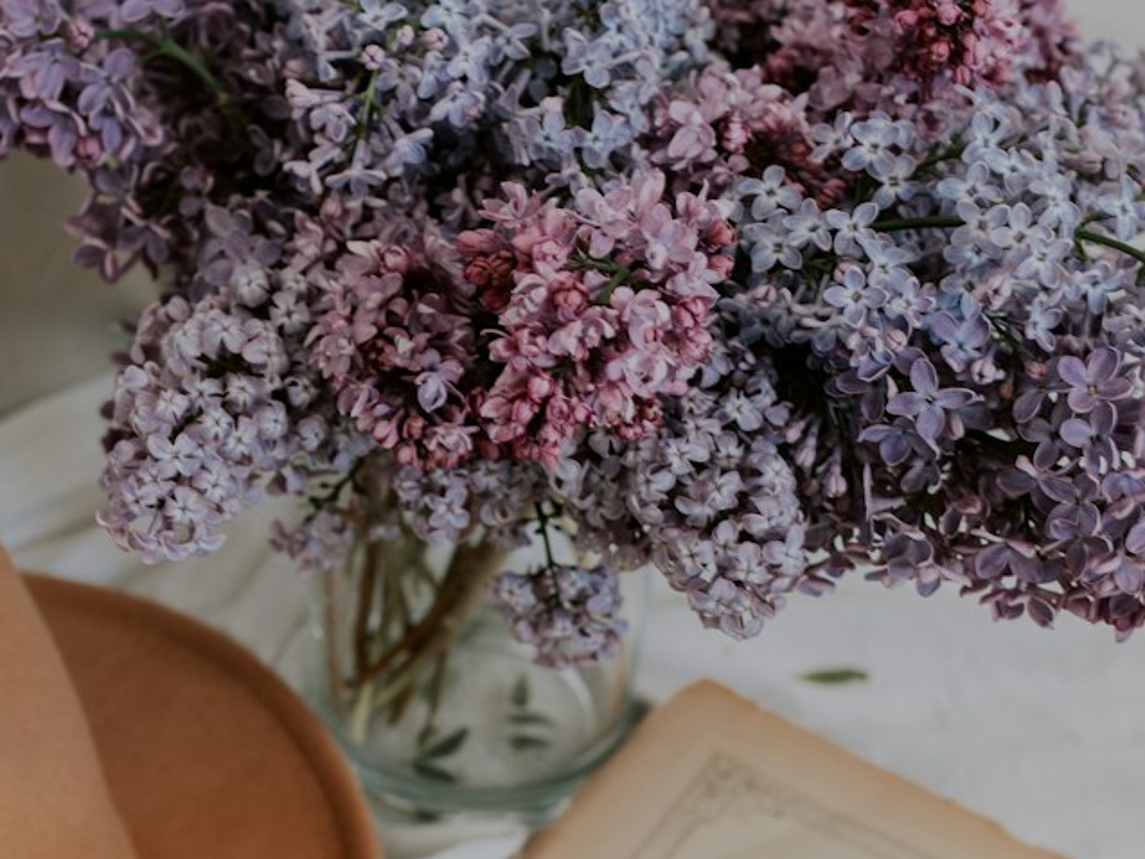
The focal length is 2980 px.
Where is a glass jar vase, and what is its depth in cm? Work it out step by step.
Pixel: (457, 681)
Endpoints: (315, 602), (603, 759)
Size in pixels = sqrt((603 - 315)^2 + (759 - 602)^2) = 328 px
Physical size: about 9.4 cm
Depth = focal length * physical size / size in pixels = 2980 * 9.4 / 328 = 85.4 cm
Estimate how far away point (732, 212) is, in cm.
63.9
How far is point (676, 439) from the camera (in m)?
0.63
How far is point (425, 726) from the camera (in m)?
0.86
